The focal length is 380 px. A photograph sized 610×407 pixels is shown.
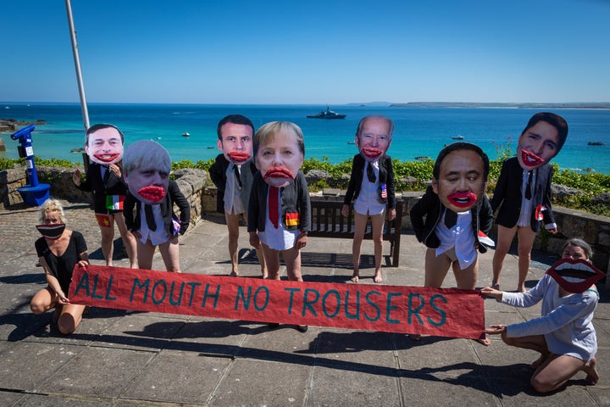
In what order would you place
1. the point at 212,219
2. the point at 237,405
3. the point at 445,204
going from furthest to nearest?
the point at 212,219 > the point at 445,204 > the point at 237,405

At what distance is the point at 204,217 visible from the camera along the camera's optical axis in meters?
8.26

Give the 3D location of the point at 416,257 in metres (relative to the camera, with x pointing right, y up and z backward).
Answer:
(1.83, -0.89, -6.32)

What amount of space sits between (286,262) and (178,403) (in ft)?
5.57

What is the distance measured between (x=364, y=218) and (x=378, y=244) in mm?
491

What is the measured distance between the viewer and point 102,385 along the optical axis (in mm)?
3186

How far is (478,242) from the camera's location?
3.64 m

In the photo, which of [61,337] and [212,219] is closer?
[61,337]

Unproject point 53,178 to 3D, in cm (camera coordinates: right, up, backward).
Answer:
(-620, 62, -948)

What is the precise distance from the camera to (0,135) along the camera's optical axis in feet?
174

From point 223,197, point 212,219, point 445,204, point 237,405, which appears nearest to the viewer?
point 237,405

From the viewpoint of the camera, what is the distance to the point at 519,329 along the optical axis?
3242 millimetres

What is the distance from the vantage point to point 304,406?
297cm

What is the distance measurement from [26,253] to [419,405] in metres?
6.32

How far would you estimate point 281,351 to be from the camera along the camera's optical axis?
371 centimetres

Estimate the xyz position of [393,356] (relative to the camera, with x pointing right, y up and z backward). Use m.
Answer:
(0.84, -1.46, -3.67)

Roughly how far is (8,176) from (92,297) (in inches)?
267

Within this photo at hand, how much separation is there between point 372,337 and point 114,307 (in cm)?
268

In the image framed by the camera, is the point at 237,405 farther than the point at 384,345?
No

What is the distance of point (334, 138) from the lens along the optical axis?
67250 mm

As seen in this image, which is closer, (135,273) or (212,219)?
(135,273)

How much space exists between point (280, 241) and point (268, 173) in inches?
28.1

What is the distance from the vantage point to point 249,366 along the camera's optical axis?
3467 mm
